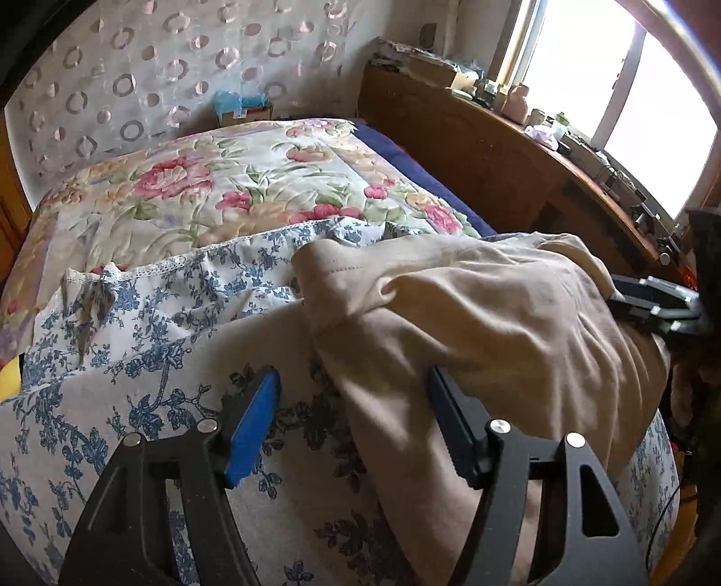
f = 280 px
Operator: what is distance of pixel (428, 461) to the camera
Roughly is fine.
Robot: Depth: 9 centimeters.
Operator: what is distance of pixel (418, 113) to the camera
Roughly is fine.
Robot: Depth: 127 centimeters.
Operator: what is distance of pixel (235, 378) to the camera
Roughly is fine.
Robot: Depth: 12 centimeters.
Operator: what is distance of pixel (242, 196) to the camera
Roughly is fine.
Robot: Depth: 62 centimeters.
